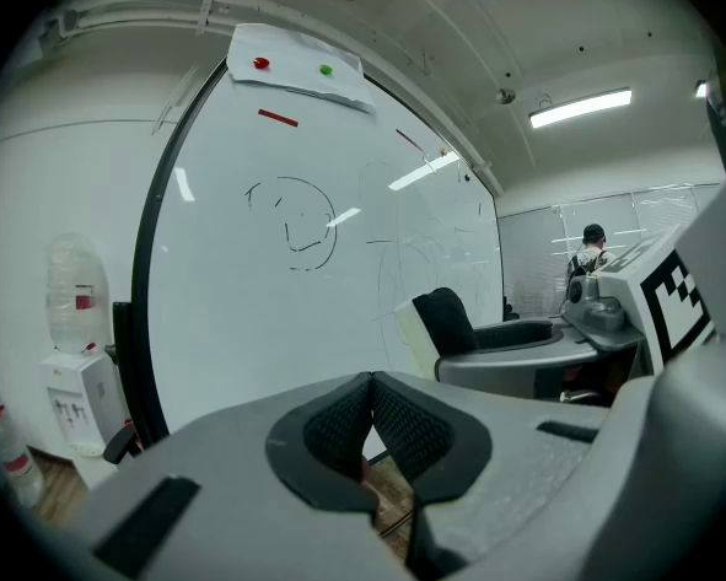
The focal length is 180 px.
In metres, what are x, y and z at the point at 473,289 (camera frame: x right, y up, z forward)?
(0.371, 0.002, 0.566)

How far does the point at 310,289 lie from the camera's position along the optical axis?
24.1 cm

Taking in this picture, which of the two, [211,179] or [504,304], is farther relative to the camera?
[504,304]

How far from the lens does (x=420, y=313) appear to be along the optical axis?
0.426 feet

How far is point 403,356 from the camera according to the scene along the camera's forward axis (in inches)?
13.63

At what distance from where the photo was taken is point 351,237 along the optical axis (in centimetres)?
28.2

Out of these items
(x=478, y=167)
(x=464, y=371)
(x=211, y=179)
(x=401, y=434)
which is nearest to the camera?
(x=401, y=434)

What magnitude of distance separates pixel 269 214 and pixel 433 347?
0.758 feet

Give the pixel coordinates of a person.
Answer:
(585, 258)

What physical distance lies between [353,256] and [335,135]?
0.723ft

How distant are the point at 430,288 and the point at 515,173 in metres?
3.32

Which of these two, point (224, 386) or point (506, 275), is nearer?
point (224, 386)

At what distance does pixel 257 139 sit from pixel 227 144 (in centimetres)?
4.1

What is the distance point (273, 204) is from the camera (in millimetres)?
211

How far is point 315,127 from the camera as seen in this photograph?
0.24 meters

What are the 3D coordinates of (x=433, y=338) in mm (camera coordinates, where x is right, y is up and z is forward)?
(50, -35, 126)

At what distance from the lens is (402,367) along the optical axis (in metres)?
0.34

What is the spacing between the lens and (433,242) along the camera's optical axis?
41.9cm

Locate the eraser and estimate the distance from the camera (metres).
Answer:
(446, 327), 0.127 metres
